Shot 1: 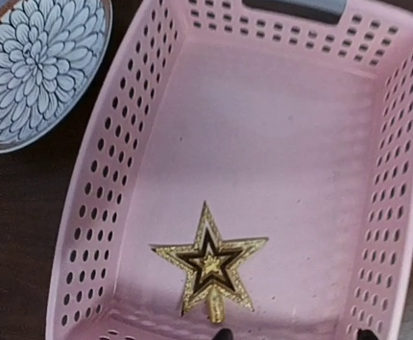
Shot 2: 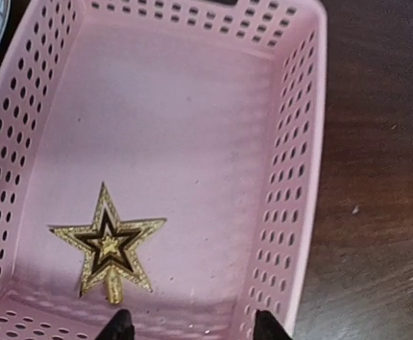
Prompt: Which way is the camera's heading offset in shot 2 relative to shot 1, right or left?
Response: Right

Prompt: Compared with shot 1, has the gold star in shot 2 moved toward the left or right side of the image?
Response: Left

